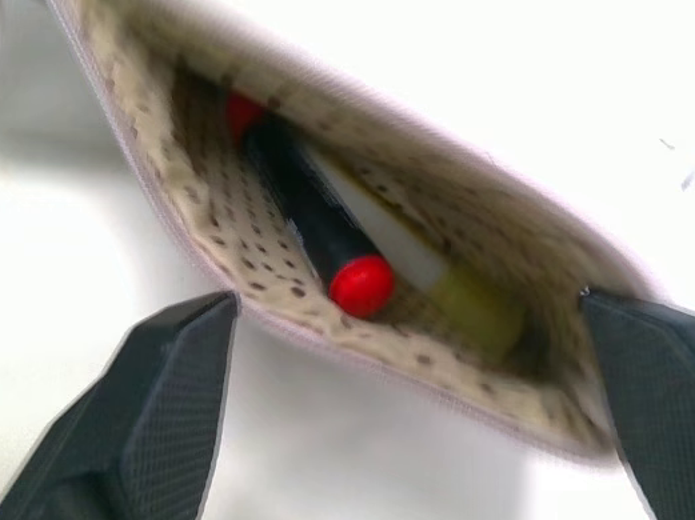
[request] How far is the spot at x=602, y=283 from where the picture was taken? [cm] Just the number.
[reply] 9.5
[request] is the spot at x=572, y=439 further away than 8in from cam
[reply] No.
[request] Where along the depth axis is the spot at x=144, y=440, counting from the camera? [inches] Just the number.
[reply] 2.4
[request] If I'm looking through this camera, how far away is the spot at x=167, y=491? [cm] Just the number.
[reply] 6.7
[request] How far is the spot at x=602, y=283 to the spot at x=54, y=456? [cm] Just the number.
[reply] 8.9
